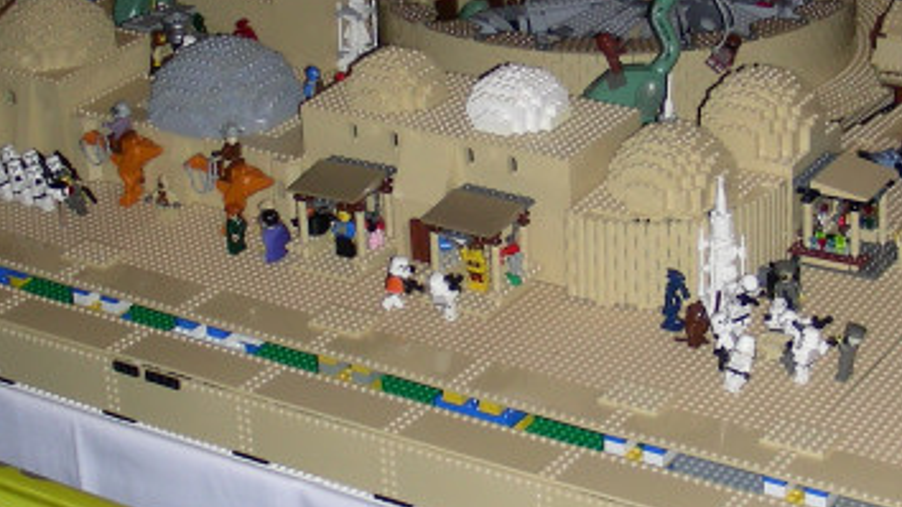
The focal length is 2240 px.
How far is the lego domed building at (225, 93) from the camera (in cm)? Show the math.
Edge pixels: (149, 90), (303, 91)
True size ≈ 13.6 cm
Size in pixels = sqrt((303 - 149)^2 + (91 - 90)^2) = 154 px
Distance = focal length * true size / size in pixels = 2240 * 13.6 / 154 = 197.8 cm
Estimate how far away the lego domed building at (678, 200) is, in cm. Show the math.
Edge pixels: (565, 220), (794, 220)
True size ≈ 17.9 cm
Size in pixels = 794 - 565 = 229 px
Distance = focal length * true size / size in pixels = 2240 * 17.9 / 229 = 175.1 cm
